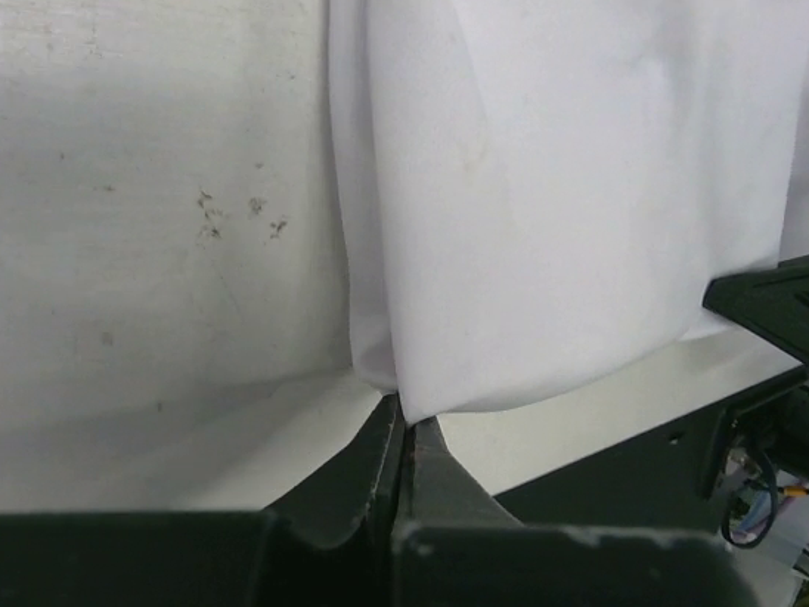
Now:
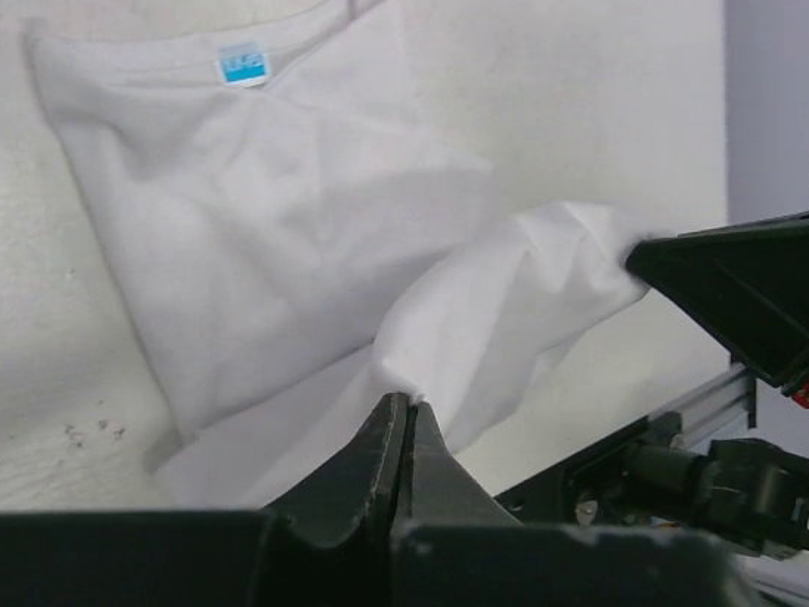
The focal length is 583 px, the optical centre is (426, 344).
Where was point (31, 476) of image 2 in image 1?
[131, 274]
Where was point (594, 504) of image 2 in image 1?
[744, 453]
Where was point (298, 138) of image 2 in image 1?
out of view
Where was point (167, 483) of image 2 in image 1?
[326, 332]
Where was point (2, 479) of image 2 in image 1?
[82, 268]
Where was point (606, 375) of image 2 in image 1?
hidden
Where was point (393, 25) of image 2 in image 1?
out of view
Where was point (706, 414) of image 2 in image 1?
out of view
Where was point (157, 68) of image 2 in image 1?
out of view
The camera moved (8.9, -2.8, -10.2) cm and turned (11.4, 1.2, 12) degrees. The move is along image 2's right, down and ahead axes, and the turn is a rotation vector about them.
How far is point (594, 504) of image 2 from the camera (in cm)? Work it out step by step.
In image 1: (744, 453)
Lens distortion: small
Corrected for the turn = (744, 453) rotated by (-11.4, -1.2, -12) degrees = (771, 505)
Disparity in x = 771 - 594 = 177 px
Pixels from centre = 771 - 426 = 345 px
Depth = (focal length * move right - pixels from centre * move ahead) / disparity = (583 * 8.9 - 345 * (-10.2)) / 177 = (5188.7 - (-3519)) / 177 = 8707.7 / 177 = 49.2 cm
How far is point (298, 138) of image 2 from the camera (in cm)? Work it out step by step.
In image 1: out of view, so can't triangulate
Depth by eye ~ 29.2 cm
